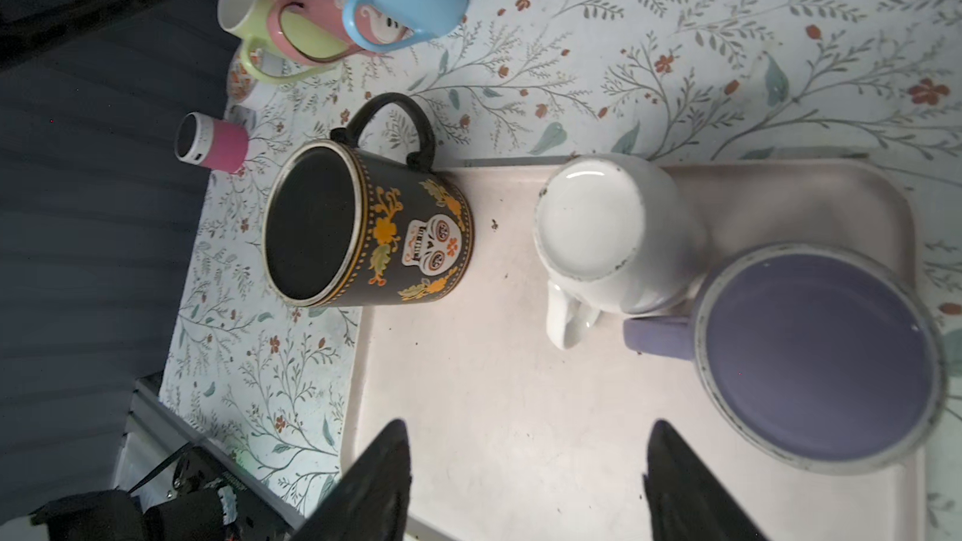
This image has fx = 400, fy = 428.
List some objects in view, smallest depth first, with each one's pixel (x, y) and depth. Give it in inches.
1. purple mug: [820, 357], 5.5 in
2. white mug: [615, 233], 6.5 in
3. black floral mug: [345, 225], 9.3 in
4. small pink cup: [203, 140], 19.6 in

